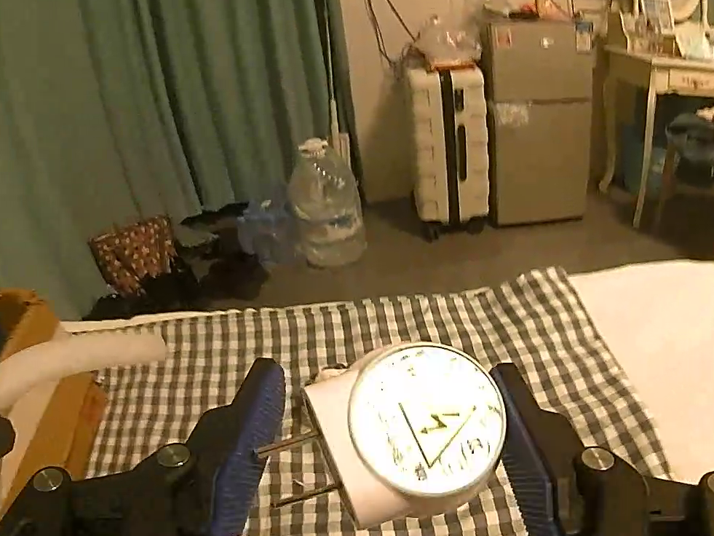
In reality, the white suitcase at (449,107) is 25.9 centimeters wide.
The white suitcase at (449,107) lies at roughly 143.3 centimeters from the camera.
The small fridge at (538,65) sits 137.2 centimeters from the camera.
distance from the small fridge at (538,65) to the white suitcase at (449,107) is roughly 34.7 centimeters
